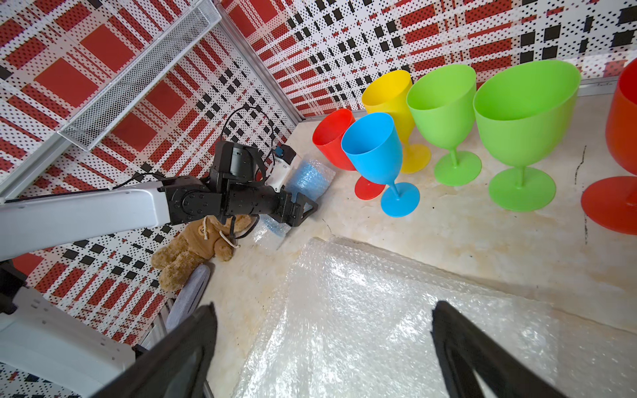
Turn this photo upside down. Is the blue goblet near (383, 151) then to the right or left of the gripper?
left

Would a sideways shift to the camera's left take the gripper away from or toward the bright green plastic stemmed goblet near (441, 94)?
away from

